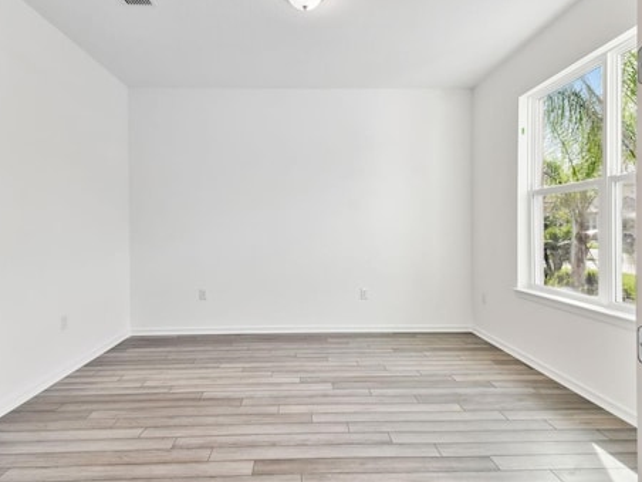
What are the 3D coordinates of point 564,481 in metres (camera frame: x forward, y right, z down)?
(1.87, 1.13, 1.11)

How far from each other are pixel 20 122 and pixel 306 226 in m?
2.69

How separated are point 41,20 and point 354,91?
114 inches

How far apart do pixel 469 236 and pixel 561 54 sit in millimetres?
2047

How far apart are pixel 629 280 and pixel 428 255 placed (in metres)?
2.04

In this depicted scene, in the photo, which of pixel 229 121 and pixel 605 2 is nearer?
pixel 605 2

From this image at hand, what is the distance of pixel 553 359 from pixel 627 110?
1836 millimetres

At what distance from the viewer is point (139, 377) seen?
3070 mm

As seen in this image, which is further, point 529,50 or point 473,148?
point 473,148

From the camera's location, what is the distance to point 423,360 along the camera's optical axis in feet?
11.4

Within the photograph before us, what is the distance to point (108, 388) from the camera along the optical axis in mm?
2856

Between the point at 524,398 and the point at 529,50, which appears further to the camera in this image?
the point at 529,50

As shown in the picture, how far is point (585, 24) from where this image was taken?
8.59ft

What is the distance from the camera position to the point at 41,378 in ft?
9.15

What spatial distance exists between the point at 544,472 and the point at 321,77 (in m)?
3.60

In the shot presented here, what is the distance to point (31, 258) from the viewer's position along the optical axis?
2.67m

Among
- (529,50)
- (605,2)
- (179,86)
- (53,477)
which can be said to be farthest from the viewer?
(179,86)

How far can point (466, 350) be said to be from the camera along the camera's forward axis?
12.3 feet

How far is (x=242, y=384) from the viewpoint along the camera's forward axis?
2.93 m

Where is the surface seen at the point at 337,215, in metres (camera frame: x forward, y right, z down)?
(4.39, 0.18, -0.30)

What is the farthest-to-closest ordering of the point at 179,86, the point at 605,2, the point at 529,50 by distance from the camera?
the point at 179,86, the point at 529,50, the point at 605,2

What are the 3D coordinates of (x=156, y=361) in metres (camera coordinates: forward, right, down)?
(3.43, -1.47, 1.07)

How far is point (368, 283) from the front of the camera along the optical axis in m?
4.41
